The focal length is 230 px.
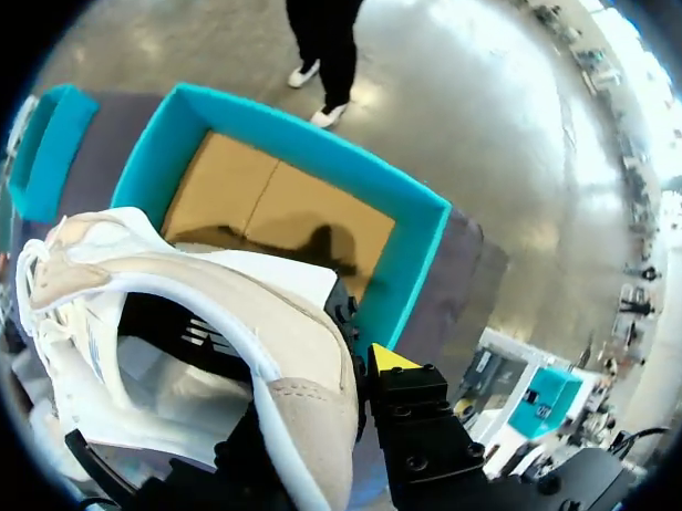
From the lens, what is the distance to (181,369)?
10.2 centimetres

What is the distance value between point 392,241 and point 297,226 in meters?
0.146

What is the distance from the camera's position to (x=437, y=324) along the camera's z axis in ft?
1.346

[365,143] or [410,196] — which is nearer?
[410,196]

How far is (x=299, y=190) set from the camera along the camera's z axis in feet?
1.120

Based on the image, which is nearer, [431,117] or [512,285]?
[431,117]

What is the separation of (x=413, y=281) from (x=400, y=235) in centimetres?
10.4

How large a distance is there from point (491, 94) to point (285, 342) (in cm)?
233.5

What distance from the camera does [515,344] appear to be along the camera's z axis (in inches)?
29.38

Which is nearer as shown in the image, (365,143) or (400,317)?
(400,317)

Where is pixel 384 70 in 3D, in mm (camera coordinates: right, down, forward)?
(272, -1233, 1167)

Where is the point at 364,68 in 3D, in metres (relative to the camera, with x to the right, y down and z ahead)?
(0.137, -1.211, 1.140)

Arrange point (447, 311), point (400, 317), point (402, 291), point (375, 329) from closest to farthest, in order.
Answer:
point (400, 317) → point (402, 291) → point (375, 329) → point (447, 311)

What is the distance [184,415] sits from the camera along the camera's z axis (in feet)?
0.290

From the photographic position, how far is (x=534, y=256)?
5.011 ft

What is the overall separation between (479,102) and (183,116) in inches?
79.63

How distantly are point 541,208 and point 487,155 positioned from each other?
85.0 cm

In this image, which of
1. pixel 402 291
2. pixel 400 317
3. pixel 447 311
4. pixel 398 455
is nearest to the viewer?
pixel 398 455

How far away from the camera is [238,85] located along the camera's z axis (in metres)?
0.989

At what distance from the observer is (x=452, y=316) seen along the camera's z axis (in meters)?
0.416

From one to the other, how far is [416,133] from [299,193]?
1.224 m

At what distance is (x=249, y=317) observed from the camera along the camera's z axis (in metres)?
0.069

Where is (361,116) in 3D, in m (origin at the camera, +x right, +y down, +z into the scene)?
(0.109, -0.792, 1.158)
